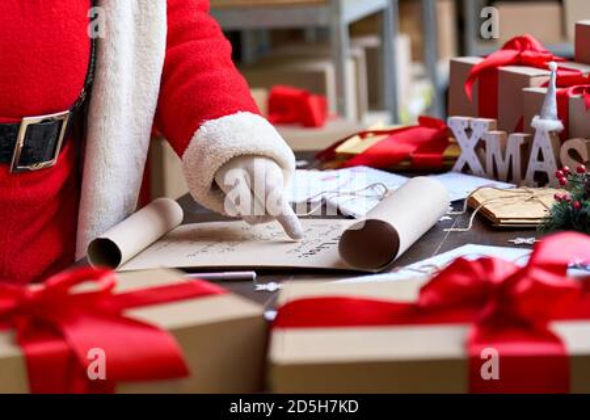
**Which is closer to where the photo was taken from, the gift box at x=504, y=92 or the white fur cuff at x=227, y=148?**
the white fur cuff

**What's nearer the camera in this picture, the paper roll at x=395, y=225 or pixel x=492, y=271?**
pixel x=492, y=271

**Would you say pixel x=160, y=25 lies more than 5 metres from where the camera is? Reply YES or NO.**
NO

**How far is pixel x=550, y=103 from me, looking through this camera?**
2.37 metres

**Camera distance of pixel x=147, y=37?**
2.43 metres

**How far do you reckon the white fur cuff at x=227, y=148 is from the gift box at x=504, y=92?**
0.52 metres

